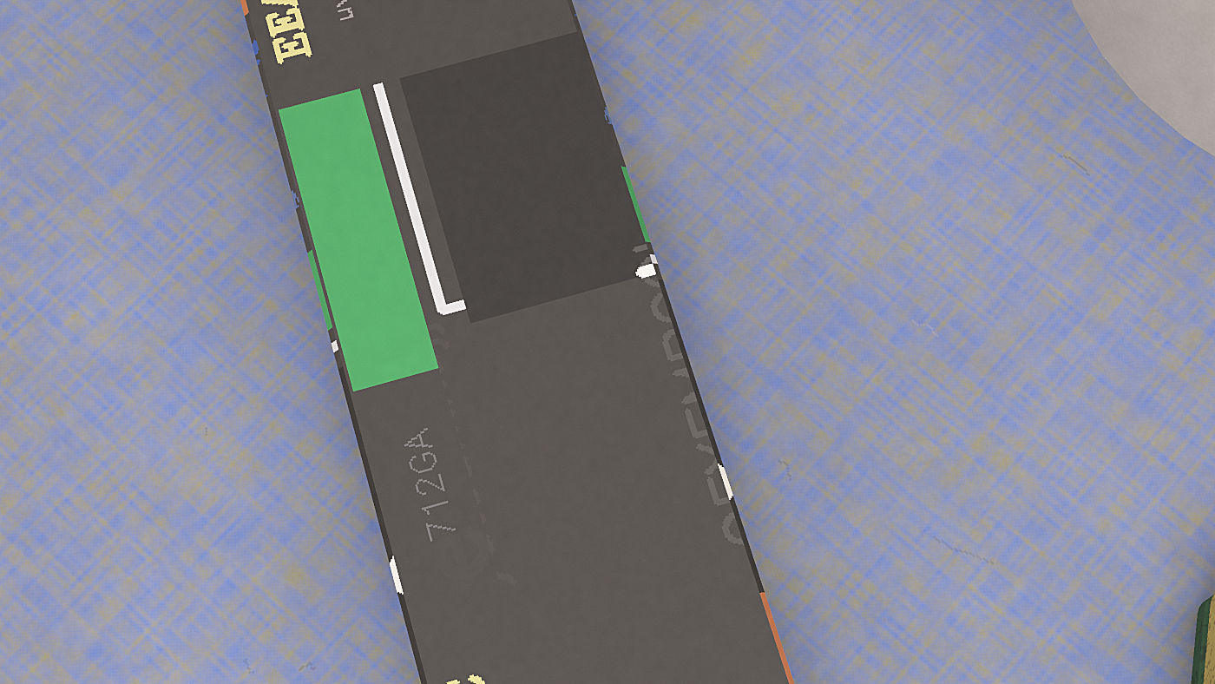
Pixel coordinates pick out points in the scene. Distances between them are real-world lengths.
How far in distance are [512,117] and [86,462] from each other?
8.9 cm

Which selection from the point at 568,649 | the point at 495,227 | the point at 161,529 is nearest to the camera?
the point at 568,649

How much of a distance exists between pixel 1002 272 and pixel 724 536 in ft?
0.269

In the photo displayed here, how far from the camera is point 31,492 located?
316 millimetres

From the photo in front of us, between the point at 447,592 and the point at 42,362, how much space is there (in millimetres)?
91

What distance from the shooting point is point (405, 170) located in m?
0.293

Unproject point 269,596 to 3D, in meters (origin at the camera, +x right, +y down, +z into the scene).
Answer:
(-0.052, 0.039, 0.311)

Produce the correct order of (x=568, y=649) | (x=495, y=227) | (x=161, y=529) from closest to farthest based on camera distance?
(x=568, y=649) < (x=495, y=227) < (x=161, y=529)

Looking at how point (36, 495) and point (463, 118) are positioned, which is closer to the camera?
point (463, 118)

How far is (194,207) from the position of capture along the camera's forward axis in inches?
13.09

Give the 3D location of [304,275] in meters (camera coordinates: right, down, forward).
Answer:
(-0.050, -0.011, 0.328)

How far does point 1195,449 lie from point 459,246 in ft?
0.402

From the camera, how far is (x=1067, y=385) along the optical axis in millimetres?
323

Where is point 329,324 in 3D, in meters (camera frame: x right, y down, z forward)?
(-0.040, -0.003, 0.286)

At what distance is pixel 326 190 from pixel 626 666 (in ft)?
0.268

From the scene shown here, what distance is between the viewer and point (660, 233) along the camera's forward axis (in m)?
0.331

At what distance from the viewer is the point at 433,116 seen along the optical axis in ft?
0.972

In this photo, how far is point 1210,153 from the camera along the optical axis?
0.336 m

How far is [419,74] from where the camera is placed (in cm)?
29.8

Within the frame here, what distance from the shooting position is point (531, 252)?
289 mm

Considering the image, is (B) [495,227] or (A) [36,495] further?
(A) [36,495]

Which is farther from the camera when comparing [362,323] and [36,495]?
[36,495]
